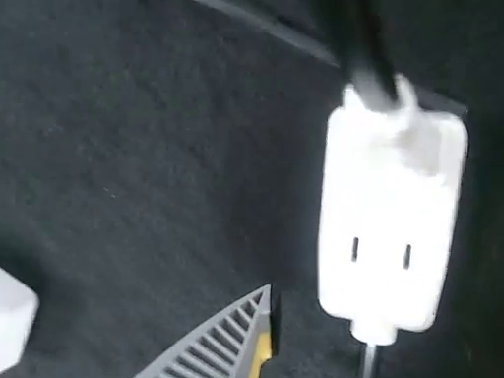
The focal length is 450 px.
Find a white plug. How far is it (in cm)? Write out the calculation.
Pixel: (392, 167)
Edge pixels: (322, 204), (453, 217)
Apparent size = sqrt((453 - 322)^2 + (217 - 204)^2) = 132 px
Real size ≈ 3.1 cm
Distance = focal length * real size / apparent size = 450 * 3.1 / 132 = 10.6 cm
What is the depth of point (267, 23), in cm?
12.0
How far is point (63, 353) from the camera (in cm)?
14.8
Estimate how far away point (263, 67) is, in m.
0.122
